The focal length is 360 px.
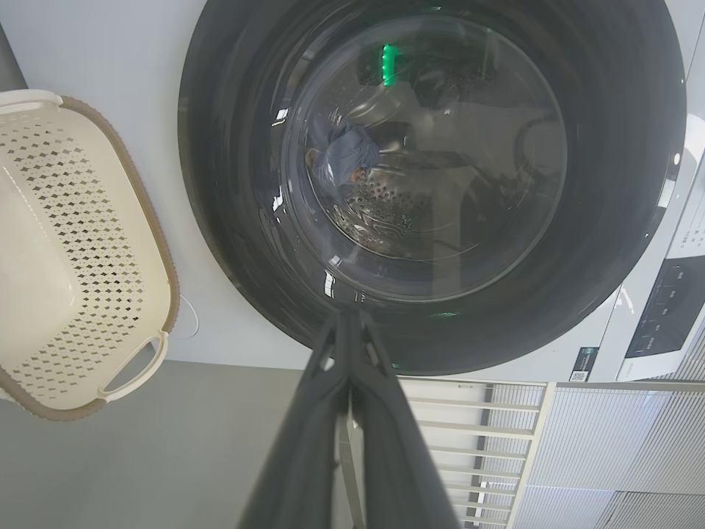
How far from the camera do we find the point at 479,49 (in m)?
0.308

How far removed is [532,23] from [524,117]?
0.076 meters

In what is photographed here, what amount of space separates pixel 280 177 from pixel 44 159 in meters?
0.267

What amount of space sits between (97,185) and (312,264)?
26.6 cm

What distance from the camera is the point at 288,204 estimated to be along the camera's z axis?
0.402 m

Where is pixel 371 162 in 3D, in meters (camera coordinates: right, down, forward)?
(0.022, -0.112, 0.389)

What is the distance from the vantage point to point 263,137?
350mm

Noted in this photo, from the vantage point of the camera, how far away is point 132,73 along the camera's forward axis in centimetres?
35.8

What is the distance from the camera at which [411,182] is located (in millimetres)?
386

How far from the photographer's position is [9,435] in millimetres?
377

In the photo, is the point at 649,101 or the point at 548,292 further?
the point at 548,292

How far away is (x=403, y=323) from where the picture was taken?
0.418m

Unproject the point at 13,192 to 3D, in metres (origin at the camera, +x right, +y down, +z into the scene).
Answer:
(-0.390, -0.082, 0.398)

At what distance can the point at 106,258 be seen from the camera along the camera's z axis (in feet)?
1.496

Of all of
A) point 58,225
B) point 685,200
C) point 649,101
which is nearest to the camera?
point 649,101

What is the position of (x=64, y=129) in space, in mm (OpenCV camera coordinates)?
(-298, -139, 358)

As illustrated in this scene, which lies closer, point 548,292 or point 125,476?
point 548,292

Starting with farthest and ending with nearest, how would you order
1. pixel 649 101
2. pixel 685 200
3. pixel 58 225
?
pixel 58 225 > pixel 685 200 > pixel 649 101

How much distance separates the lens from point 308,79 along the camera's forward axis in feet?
1.117

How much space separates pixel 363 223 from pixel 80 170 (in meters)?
0.330

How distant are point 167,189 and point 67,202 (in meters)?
0.125

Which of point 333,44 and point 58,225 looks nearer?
point 333,44

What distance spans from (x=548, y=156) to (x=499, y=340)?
201 mm
